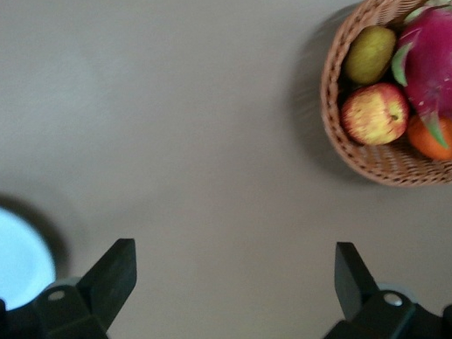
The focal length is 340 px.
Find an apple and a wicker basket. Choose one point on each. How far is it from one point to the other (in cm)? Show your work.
Apple: pixel (375, 111), depth ~ 36.9 cm
Wicker basket: pixel (395, 164), depth ~ 43.2 cm
Offset in the image plane ~ 8.0 cm
Depth offset = 43.2 - 36.9 = 6.3 cm
Distance = sqrt(offset in the image plane**2 + depth offset**2) = sqrt(8.0**2 + 6.3**2) = 10.2 cm
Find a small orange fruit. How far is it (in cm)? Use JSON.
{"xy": [420, 138], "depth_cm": 41.0}
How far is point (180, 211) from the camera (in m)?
0.460
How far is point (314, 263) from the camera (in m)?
0.500
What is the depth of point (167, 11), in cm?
40.2
